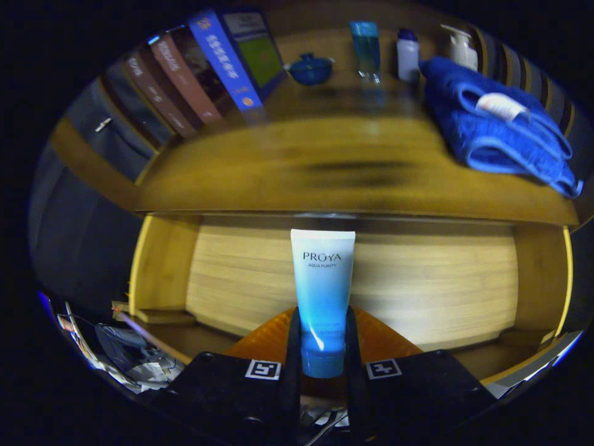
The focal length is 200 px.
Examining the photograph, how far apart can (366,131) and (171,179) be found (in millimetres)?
234

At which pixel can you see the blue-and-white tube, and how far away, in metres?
(322, 291), 0.107 metres

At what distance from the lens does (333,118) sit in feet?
0.614

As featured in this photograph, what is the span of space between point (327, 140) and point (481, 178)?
0.467ft

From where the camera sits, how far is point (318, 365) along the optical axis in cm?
10.1

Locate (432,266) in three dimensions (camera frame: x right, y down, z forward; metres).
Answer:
(0.127, 0.047, 0.157)

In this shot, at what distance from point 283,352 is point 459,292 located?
17.3 centimetres

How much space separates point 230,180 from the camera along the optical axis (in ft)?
0.591

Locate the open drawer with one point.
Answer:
[234, 272]

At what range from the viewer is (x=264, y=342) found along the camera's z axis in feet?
0.281

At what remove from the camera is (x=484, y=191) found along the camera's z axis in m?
0.105

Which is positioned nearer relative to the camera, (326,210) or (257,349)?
(257,349)

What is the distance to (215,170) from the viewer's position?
0.196 m

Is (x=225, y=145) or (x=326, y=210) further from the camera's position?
(x=225, y=145)

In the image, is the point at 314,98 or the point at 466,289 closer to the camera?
the point at 466,289

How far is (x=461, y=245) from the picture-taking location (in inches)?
6.02

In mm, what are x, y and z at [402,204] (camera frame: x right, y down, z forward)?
(71, -15, 123)

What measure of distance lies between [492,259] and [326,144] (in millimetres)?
219

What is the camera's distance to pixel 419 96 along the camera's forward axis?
0.179m
